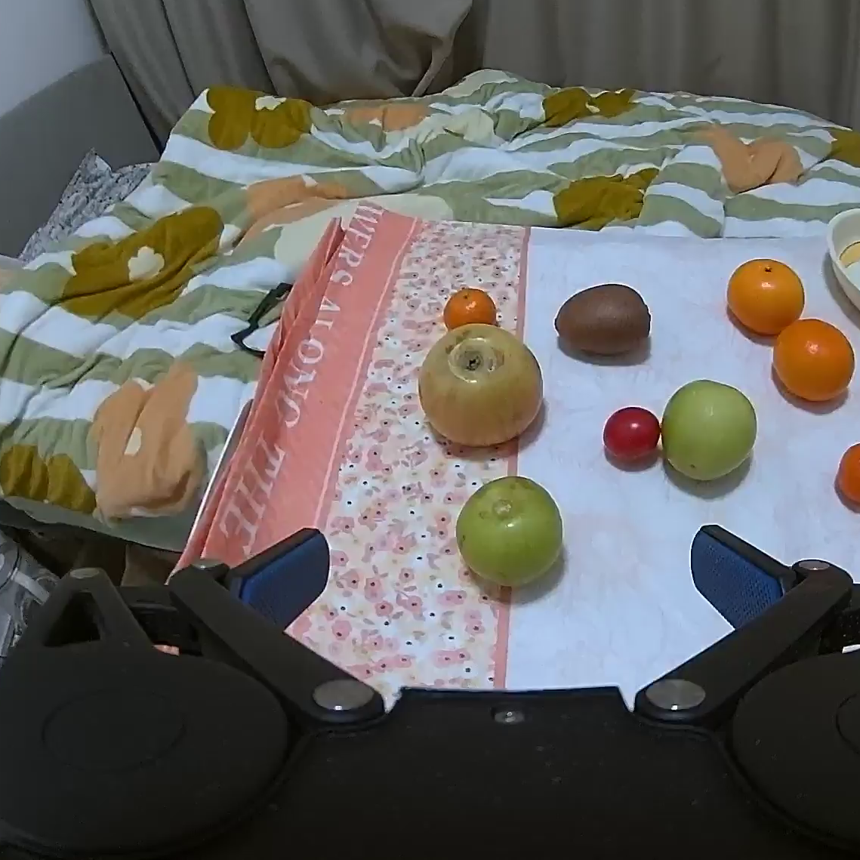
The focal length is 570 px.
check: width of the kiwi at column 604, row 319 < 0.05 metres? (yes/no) No.
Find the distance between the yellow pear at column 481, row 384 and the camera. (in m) The depth is 0.306 metres.
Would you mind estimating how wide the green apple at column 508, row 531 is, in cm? I'd put it at 5.1 centimetres.
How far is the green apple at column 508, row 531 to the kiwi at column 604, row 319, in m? Somewhere around 0.170 metres.
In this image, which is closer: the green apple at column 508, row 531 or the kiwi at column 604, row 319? That would be the green apple.
